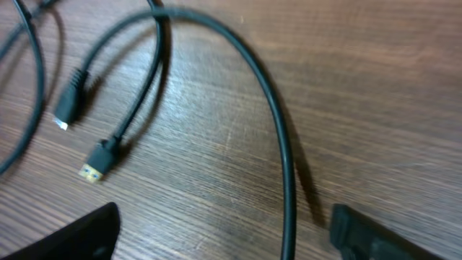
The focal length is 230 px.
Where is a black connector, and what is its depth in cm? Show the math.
Location: (69, 107)
Edges: (61, 127), (83, 71)
Apparent size = sqrt((83 - 61)^2 + (127 - 71)^2) = 60 px
Physical size ≈ 4.3 cm
Distance = focal length * physical size / apparent size = 230 * 4.3 / 60 = 16.5 cm
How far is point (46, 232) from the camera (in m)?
0.170
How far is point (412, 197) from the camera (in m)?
0.102
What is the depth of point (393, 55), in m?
0.107
